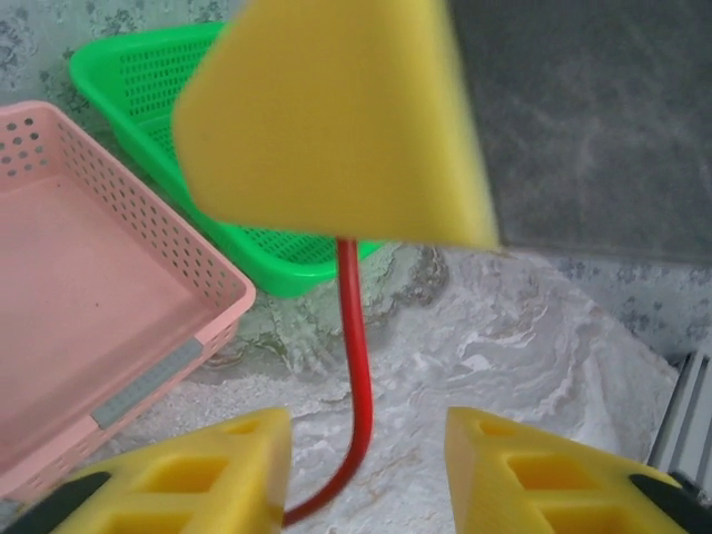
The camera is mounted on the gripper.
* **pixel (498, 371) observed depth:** 48 centimetres.
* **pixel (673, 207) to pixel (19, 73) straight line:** 59 centimetres.
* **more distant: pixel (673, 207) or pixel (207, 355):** Pixel (207, 355).
